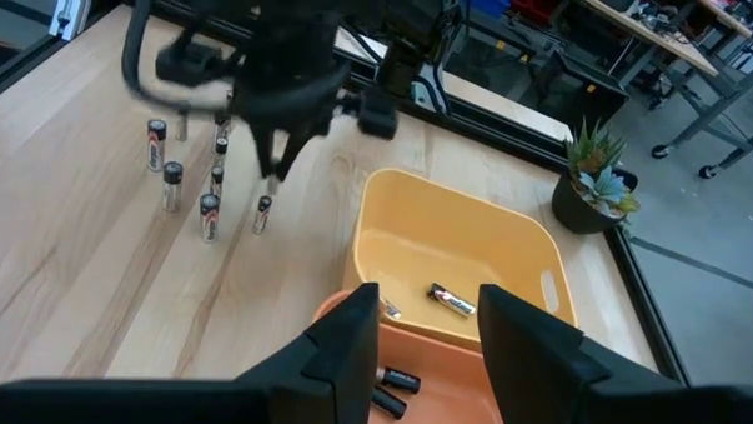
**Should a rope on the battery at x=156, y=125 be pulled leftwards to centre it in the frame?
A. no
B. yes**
A

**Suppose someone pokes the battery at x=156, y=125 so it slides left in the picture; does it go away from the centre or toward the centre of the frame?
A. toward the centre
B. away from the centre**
B

